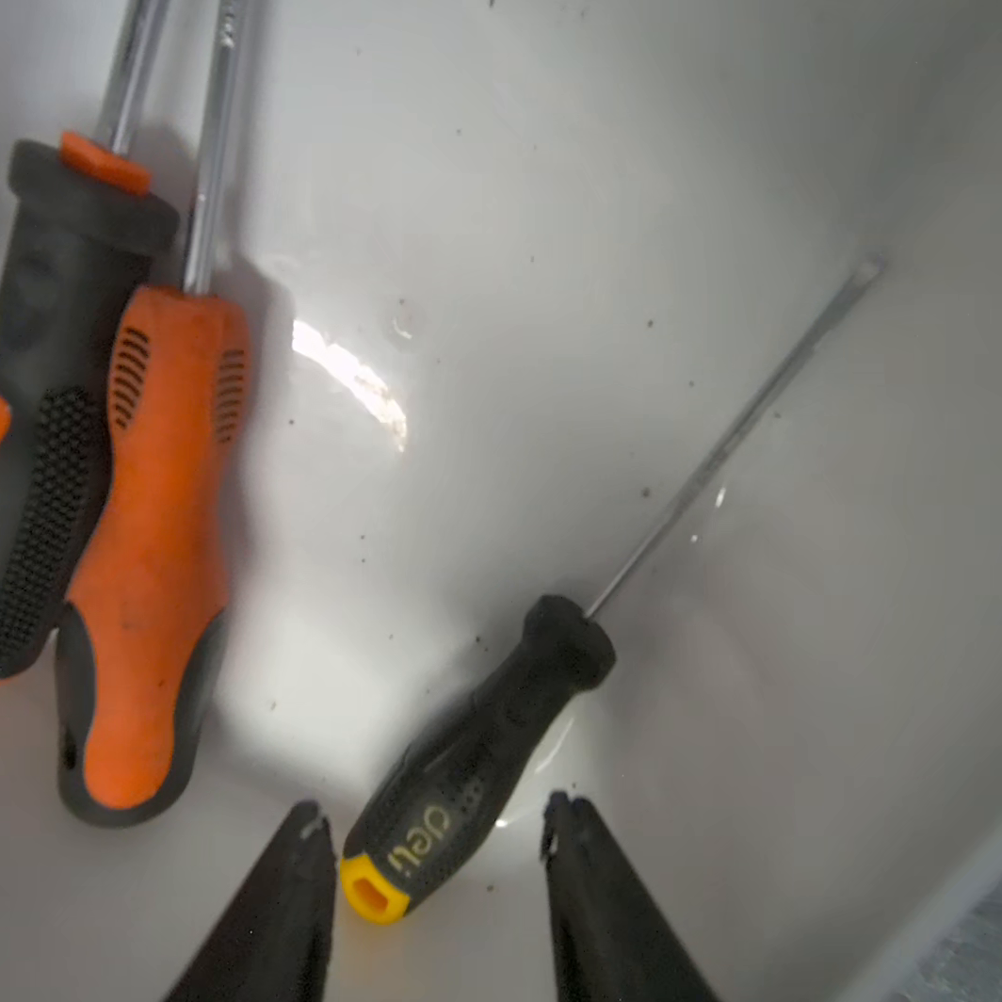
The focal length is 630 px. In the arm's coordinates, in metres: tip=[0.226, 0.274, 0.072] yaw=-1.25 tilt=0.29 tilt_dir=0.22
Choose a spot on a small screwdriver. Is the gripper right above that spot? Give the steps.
Small screwdriver: pixel (472, 764)
Spot straight below the gripper: (430, 675)
Error right in the picture ~ 0.009 m
Error up in the picture ~ -0.008 m
Picture right, in the arm's axes = (cos(yaw), sin(yaw)) = (cos(-1.25), sin(-1.25)) = (0.315, -0.949)
Picture up, in the arm's axes = (-sin(yaw), cos(yaw)) = (0.949, 0.315)
Move = error right * picture right + error up * picture up = 0.009 * (0.315, -0.949) + (-0.008) * (0.949, 0.315) = (-0.005, -0.011) m
Goal = tip + move = (0.226, 0.274) + (-0.005, -0.011) = (0.221, 0.263) m
Distance to move = sqrt((-0.005)**2 + (-0.011)**2) = 0.012 m
Lined up (within 0.02 m)? 0.012 < 0.02, so yes
